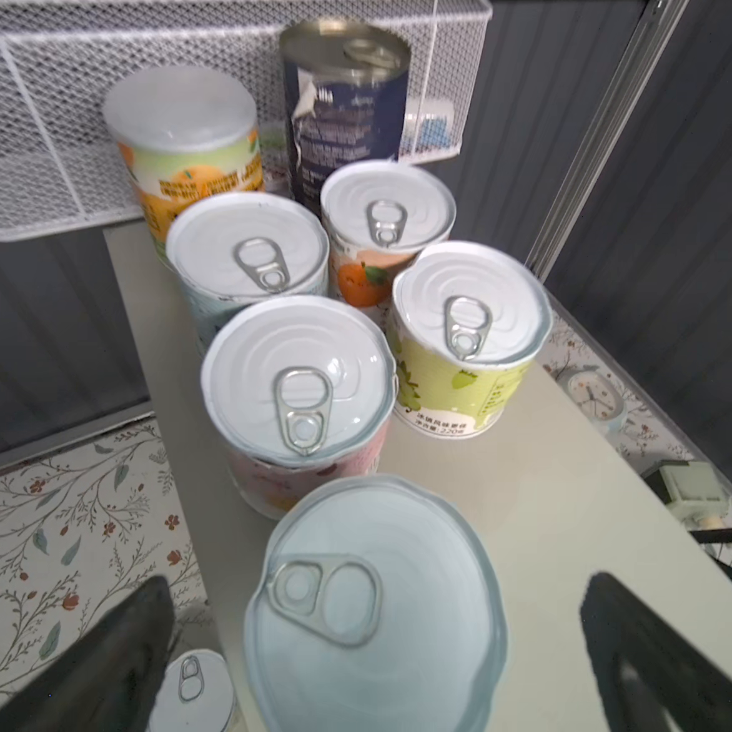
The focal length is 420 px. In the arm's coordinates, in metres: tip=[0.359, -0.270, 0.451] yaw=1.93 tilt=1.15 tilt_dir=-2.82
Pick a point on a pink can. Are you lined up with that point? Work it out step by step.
Pink can: at (296, 396)
Going straight down, the gripper lands at: (363, 627)
Offset right in the picture ≈ -0.026 m
Offset up in the picture ≈ 0.070 m
Picture right, in the arm's axes = (cos(yaw), sin(yaw)) = (cos(1.93), sin(1.93)) = (-0.352, 0.936)
Picture up, in the arm's axes = (-sin(yaw), cos(yaw)) = (-0.936, -0.352)
Move = offset right × picture right + offset up × picture up = -0.026 × (-0.352, 0.936) + 0.070 × (-0.936, -0.352) = (-0.056, -0.049) m
Goal = tip + move = (0.359, -0.270) + (-0.056, -0.049) = (0.303, -0.319) m
Length of the move = √((-0.056)² + (-0.049)²) = 0.074 m
Lined up (within 0.02 m)? 0.074 ≥ 0.02, so no
